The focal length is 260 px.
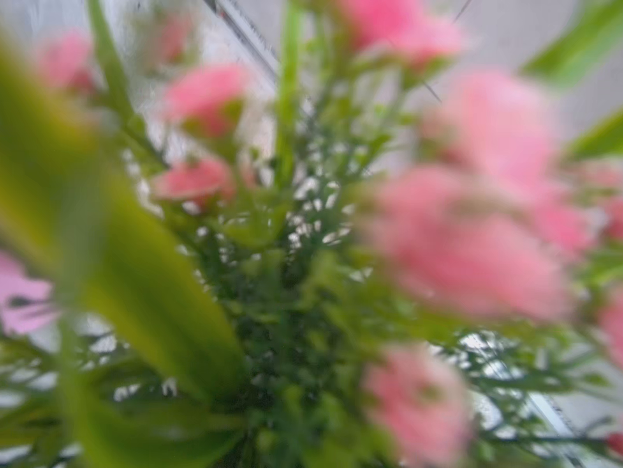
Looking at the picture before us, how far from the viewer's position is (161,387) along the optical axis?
0.109 m

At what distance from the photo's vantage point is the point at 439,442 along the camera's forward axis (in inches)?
2.89

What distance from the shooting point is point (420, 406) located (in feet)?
0.359

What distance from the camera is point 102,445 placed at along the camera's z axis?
0.075m

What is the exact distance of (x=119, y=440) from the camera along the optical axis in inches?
2.39

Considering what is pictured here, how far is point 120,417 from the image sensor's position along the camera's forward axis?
8.1 centimetres

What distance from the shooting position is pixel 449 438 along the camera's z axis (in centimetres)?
7.3

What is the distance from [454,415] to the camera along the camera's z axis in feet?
0.348
